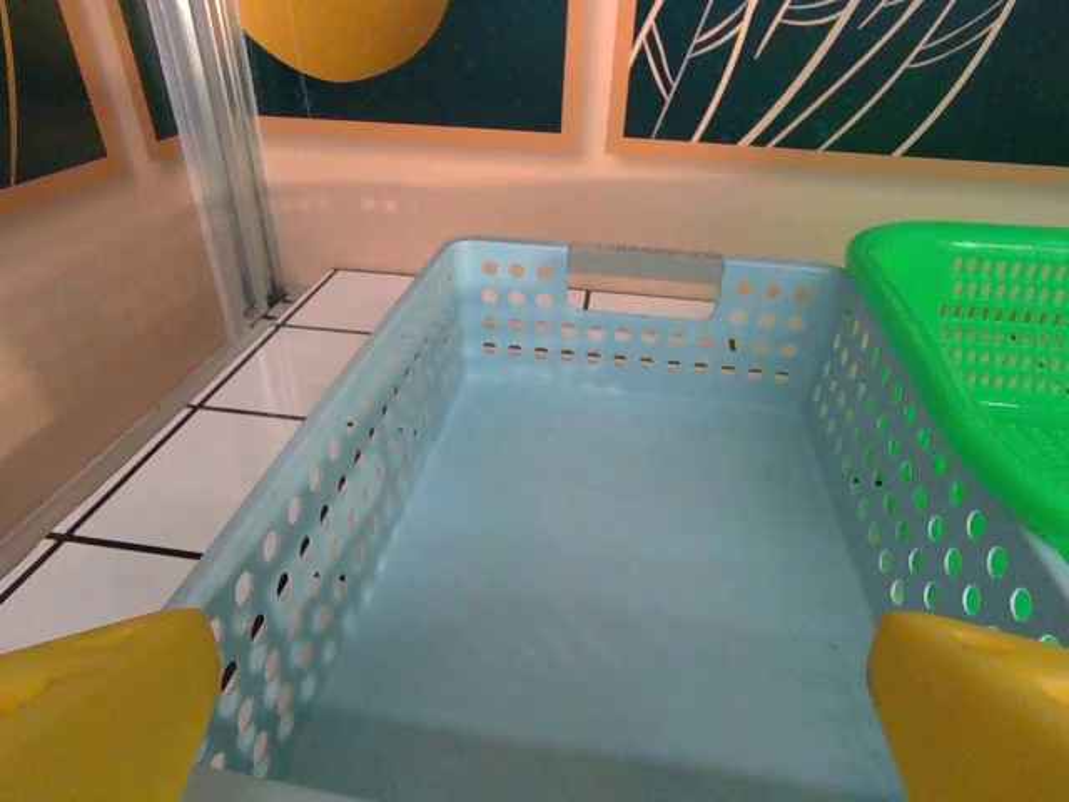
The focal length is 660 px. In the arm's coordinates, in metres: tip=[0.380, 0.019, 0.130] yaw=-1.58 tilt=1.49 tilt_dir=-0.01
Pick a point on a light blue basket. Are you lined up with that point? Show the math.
Light blue basket: pixel (570, 552)
Going straight down, the gripper lands: below the picture
Offset right in the picture ≈ 0.018 m
Offset up in the picture ≈ 0.136 m
Picture right, in the arm's axes = (cos(yaw), sin(yaw)) = (cos(-1.58), sin(-1.58)) = (-0.009, -1.000)
Picture up, in the arm's axes = (-sin(yaw), cos(yaw)) = (1.000, -0.009)
Move = offset right · picture right + offset up · picture up = 0.018 · (-0.009, -1.000) + 0.136 · (1.000, -0.009) = (0.136, -0.019) m
Goal = tip + move = (0.380, 0.019) + (0.136, -0.019) = (0.516, 0.000) m
Length of the move = √(0.136² + (-0.019)²) = 0.137 m
Lined up (within 0.02 m)? 0.137 ≥ 0.02, so no
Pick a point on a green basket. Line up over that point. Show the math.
Green basket: pixel (971, 299)
Going straight down, the gripper lands: below the picture
Offset right in the picture ≈ 0.237 m
Offset up in the picture ≈ 0.272 m
Picture right, in the arm's axes = (cos(yaw), sin(yaw)) = (cos(-1.58), sin(-1.58)) = (-0.009, -1.000)
Picture up, in the arm's axes = (-sin(yaw), cos(yaw)) = (1.000, -0.009)
Move = offset right · picture right + offset up · picture up = 0.237 · (-0.009, -1.000) + 0.272 · (1.000, -0.009) = (0.270, -0.239) m
Goal = tip + move = (0.380, 0.019) + (0.270, -0.239) = (0.650, -0.220) m
Length of the move = √(0.270² + (-0.239)²) = 0.361 m
Lined up already (within 0.02 m)? 0.361 ≥ 0.02, so no
